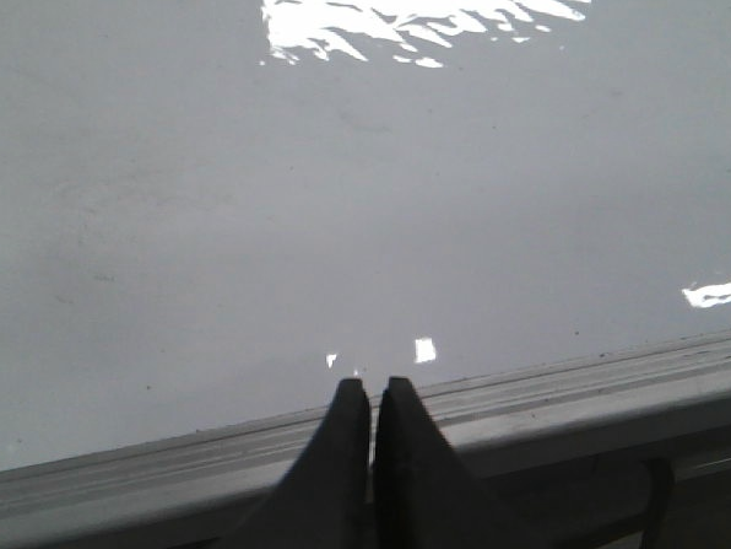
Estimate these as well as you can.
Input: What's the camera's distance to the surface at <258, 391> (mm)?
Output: Approximately 182 mm.
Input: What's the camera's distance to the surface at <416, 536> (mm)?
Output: Approximately 67 mm.
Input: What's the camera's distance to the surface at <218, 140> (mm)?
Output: Approximately 190 mm.
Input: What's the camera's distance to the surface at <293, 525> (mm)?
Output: Approximately 69 mm.
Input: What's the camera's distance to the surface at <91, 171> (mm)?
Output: Approximately 186 mm.
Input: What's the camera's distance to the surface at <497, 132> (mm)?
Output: Approximately 201 mm.
